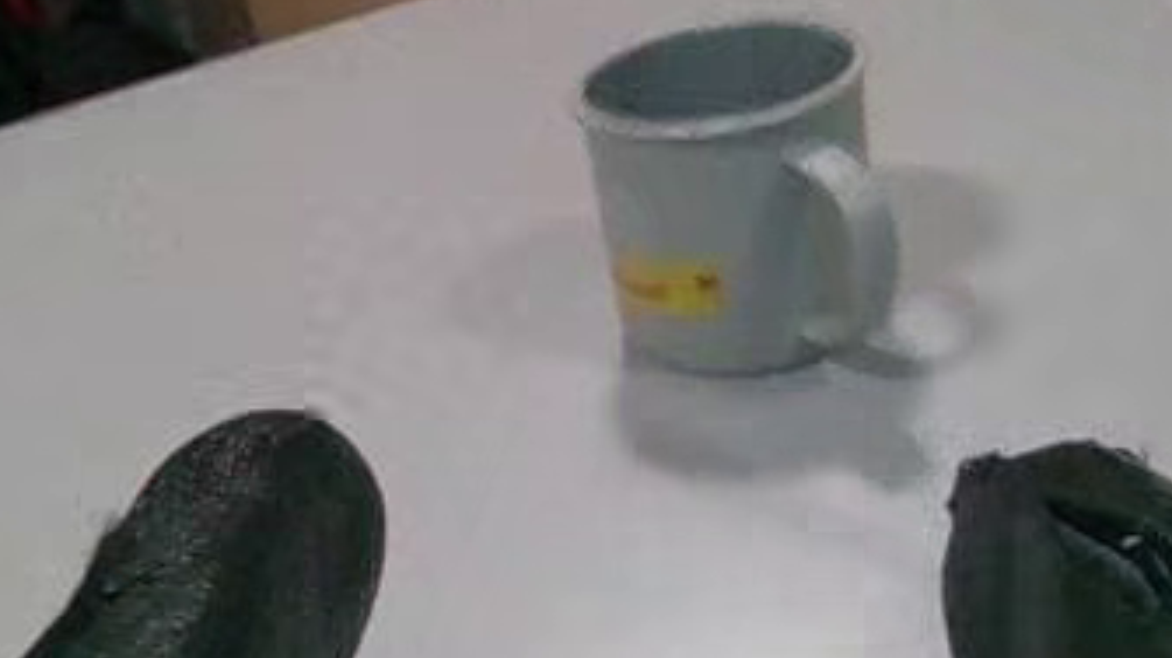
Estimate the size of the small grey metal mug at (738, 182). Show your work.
Real span ≈ 10.5 cm
Endpoints: (709, 25), (773, 369)
Span in the image = √((773 - 709)² + (369 - 25)²) = 350 px
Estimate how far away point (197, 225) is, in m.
0.571
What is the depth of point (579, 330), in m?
0.443
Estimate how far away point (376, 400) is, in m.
0.433
